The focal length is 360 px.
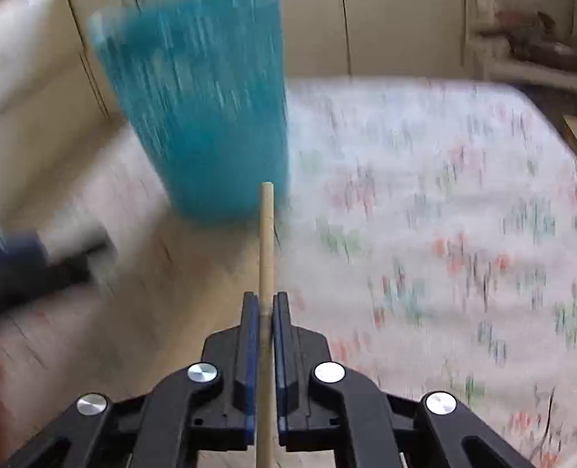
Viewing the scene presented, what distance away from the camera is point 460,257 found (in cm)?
20.8

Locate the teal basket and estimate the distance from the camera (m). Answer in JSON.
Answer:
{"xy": [203, 103], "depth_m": 0.183}

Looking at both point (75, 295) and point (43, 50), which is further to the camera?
point (43, 50)

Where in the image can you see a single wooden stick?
[265, 236]

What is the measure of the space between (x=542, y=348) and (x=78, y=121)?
1.61 meters

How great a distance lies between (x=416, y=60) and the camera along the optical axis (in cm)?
94.1

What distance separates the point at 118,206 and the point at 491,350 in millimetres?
305

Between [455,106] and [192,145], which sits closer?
[192,145]

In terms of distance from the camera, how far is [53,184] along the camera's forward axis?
1.17 meters

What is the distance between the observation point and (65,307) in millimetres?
216

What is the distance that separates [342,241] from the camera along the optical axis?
0.23 meters

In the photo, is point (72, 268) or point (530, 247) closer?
point (72, 268)

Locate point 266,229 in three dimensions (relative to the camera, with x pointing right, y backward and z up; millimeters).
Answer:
(-9, -151, 2)

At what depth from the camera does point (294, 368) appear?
3.32 inches

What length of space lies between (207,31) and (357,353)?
18.2 centimetres

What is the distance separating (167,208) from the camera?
282mm

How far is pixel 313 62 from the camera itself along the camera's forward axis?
41.46 inches

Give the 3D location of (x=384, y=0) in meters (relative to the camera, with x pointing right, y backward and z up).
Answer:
(0.288, -0.832, 0.666)

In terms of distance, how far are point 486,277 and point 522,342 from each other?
0.160 feet
